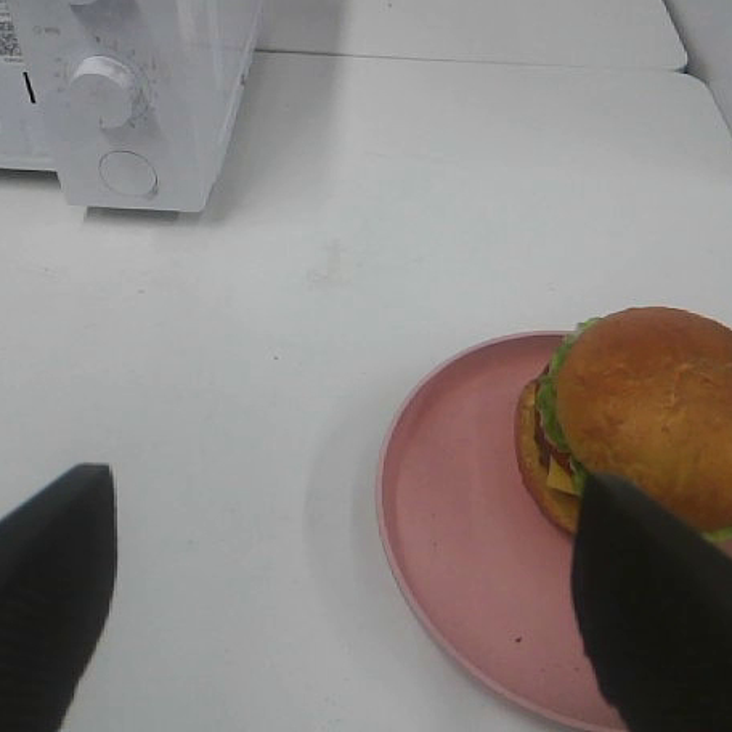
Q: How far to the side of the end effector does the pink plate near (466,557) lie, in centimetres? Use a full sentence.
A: With respect to the gripper tips, the lateral displacement of the pink plate near (466,557) is 5.7 centimetres to the right.
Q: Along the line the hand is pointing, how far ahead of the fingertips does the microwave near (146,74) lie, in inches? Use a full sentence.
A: The approach depth from the fingertips to the microwave near (146,74) is about 14.8 inches.
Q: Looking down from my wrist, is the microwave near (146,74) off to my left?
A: Yes.
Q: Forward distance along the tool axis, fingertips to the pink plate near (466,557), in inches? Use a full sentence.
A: The fingertips would draw level with the pink plate near (466,557) after a forward move of 8.2 inches.
